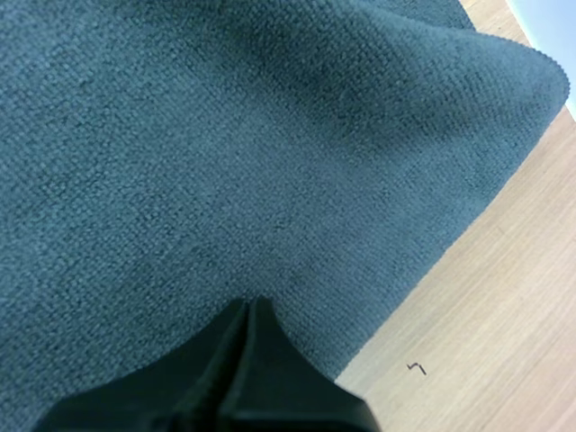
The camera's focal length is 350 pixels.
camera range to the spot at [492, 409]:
5.9 inches
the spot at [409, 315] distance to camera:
5.6 inches
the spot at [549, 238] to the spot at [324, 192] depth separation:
1.6 inches
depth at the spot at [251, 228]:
4.6 inches
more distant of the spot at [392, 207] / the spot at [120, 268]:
the spot at [392, 207]
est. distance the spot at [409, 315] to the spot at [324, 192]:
2.5 inches
